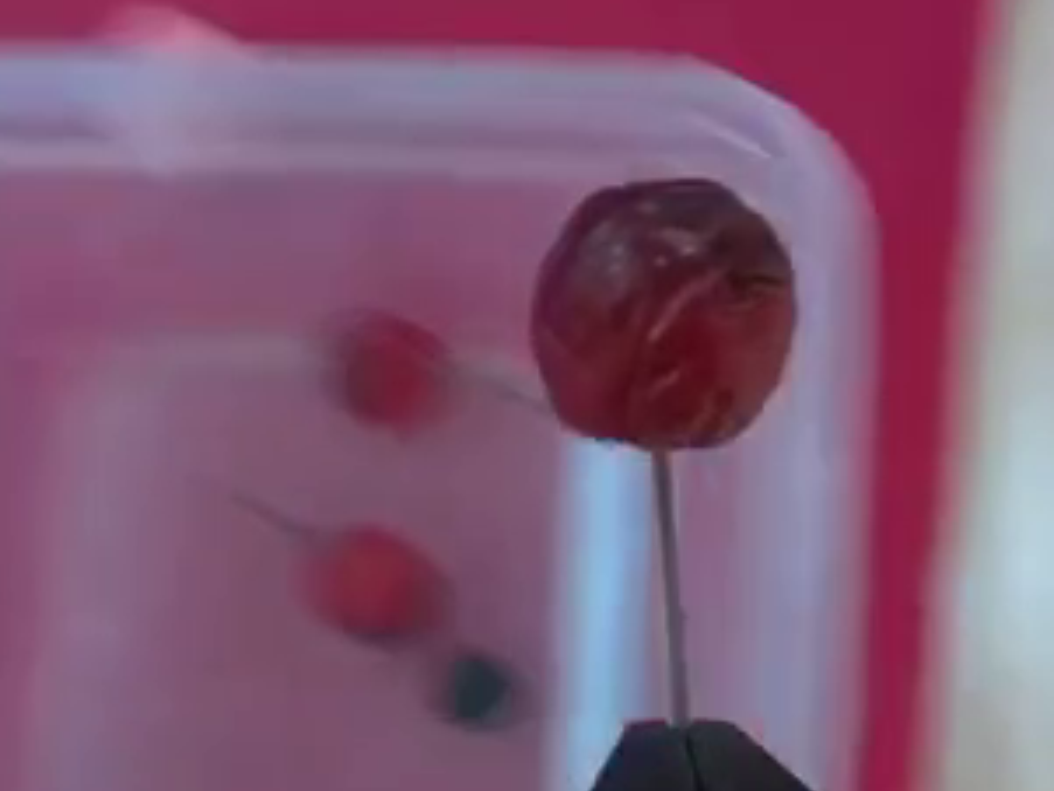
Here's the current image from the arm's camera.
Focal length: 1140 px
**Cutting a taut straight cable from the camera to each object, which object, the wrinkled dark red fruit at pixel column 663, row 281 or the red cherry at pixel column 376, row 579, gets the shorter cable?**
the wrinkled dark red fruit

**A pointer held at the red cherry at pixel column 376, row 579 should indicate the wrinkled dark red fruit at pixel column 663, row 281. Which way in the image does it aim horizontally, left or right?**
right

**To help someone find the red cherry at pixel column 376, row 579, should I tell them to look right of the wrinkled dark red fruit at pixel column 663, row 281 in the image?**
no

